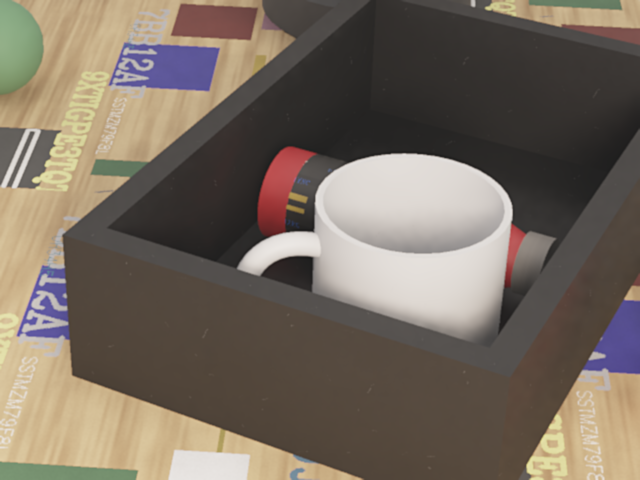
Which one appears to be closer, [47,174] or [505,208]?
[505,208]

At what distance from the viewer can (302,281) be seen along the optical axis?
760mm

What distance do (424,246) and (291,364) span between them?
115 millimetres

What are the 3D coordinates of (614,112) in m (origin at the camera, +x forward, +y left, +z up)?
(0.838, -0.157, 0.068)

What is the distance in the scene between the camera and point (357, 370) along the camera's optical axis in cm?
61.8

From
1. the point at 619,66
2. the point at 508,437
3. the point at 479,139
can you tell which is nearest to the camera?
the point at 508,437

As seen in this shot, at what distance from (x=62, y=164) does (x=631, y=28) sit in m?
0.393

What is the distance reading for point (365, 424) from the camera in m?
0.631

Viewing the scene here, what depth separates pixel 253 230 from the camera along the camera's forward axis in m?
0.796

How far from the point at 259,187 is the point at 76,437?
0.187 meters

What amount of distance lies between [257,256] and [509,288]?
0.159 m

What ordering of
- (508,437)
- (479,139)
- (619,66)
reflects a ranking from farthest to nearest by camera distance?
(479,139) > (619,66) > (508,437)

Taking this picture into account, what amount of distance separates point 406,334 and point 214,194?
0.578ft

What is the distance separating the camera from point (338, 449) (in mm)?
645

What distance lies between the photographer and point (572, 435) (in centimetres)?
67.4

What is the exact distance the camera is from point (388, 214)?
710 millimetres

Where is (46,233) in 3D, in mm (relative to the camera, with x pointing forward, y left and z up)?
(793, 138, 3)

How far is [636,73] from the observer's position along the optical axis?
32.31 inches

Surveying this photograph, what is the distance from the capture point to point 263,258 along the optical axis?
65.5 centimetres

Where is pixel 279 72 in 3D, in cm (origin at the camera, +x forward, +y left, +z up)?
(78.7, 2.0, 8.4)

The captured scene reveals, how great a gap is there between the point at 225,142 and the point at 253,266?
0.351ft

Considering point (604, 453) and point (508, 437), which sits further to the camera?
point (604, 453)

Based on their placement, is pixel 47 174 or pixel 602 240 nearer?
pixel 602 240
